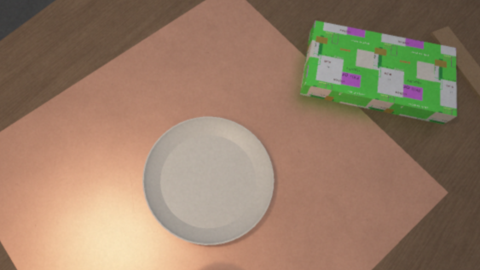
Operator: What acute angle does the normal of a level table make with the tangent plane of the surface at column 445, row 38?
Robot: 90°
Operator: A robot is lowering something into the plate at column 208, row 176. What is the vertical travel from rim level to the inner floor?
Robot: 0.014 metres
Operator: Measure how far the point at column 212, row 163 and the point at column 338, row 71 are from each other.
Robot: 0.210 metres
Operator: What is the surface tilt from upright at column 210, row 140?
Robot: 90°
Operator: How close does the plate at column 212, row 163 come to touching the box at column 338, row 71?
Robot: 0.096 metres
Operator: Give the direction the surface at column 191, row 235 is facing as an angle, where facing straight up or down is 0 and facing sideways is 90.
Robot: 37°
